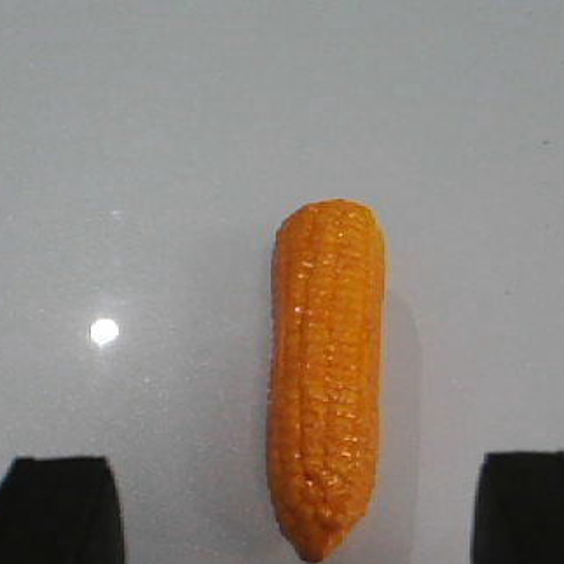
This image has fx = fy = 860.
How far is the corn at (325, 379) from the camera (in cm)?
31.7
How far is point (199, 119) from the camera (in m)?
0.42
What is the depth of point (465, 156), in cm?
39.2
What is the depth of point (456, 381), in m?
0.33
